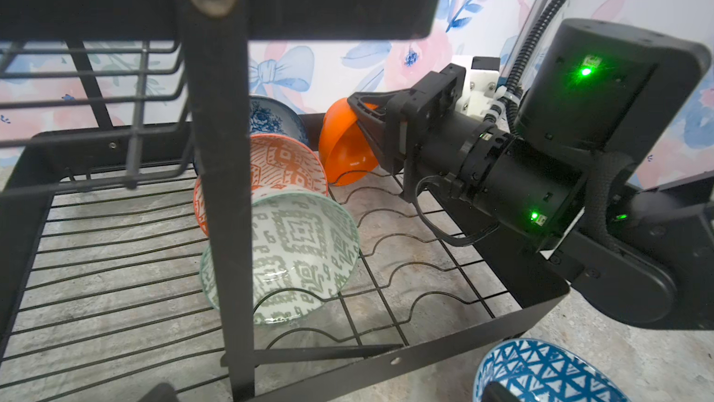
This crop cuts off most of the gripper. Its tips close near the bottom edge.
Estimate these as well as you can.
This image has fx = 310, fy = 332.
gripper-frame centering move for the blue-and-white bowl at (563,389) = Right 0.176 meters, down 0.120 meters.
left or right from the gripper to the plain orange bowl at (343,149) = Right.
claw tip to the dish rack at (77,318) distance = 0.261 meters.
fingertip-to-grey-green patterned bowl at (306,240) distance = 0.188 meters.
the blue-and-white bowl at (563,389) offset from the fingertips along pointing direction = 0.090 meters.
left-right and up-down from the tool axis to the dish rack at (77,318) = Left 0.203 meters, down 0.093 meters.
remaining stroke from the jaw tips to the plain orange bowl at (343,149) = 0.307 meters.
